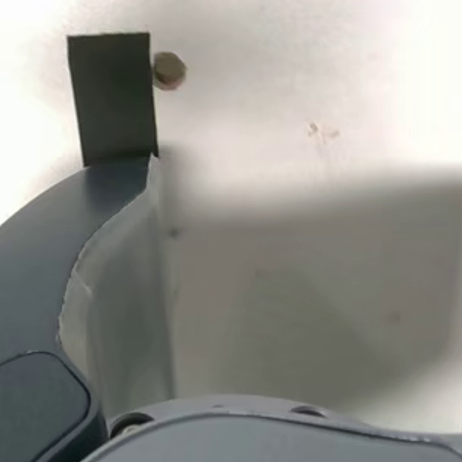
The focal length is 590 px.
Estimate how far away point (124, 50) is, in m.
0.143
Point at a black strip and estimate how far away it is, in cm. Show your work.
Pixel: (109, 65)
Edge pixels: (74, 101), (153, 95)
Size in pixels = √((153 - 74)² + (101 - 95)²) = 79 px
True size ≈ 2.0 cm
Depth = focal length × true size / size in pixels = 590 × 2.0 / 79 = 14.9 cm
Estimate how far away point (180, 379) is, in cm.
19.0
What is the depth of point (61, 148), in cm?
15.4
